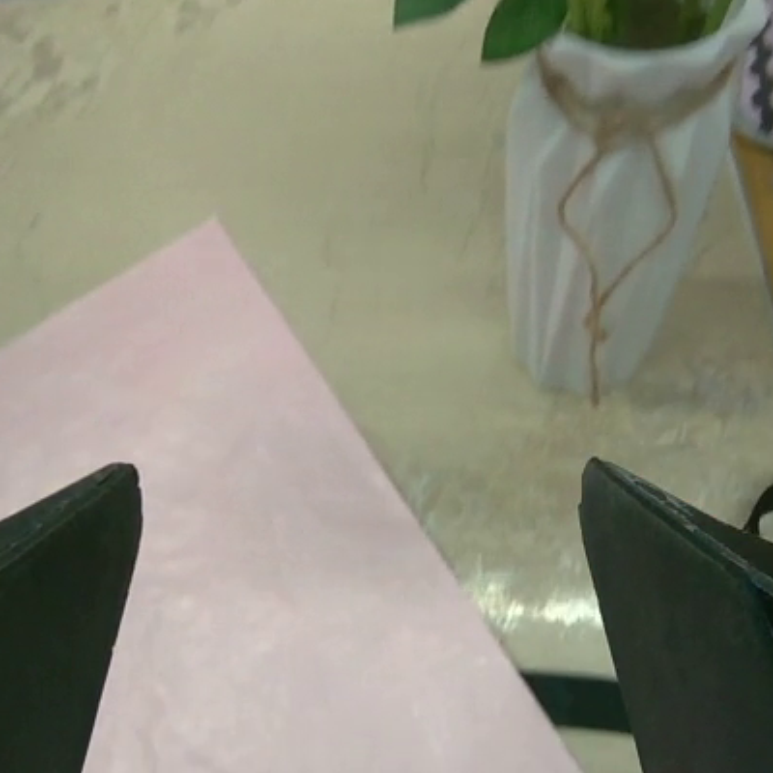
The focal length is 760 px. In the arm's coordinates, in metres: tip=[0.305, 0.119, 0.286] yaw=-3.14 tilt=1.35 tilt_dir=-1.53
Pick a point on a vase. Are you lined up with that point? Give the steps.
Vase: at (617, 132)
Going straight down, the gripper lands at: (463, 658)
Gap right in the image ≈ 0.072 m
Gap up in the image ≈ 0.128 m
Image right, in the arm's axes = (cos(yaw), sin(yaw)) = (cos(-3.14), sin(-3.14)) = (-1.000, -0.002)
Image up, in the arm's axes = (-sin(yaw), cos(yaw)) = (0.002, -1.000)
Move = gap right · image right + gap up · image up = 0.072 · (-1.000, -0.002) + 0.128 · (0.002, -1.000) = (-0.072, -0.128) m
Goal = tip + move = (0.305, 0.119) + (-0.072, -0.128) = (0.233, -0.009) m
Length of the move = √((-0.072)² + (-0.128)²) = 0.147 m
Lined up (within 0.02 m)? 0.147 ≥ 0.02, so no
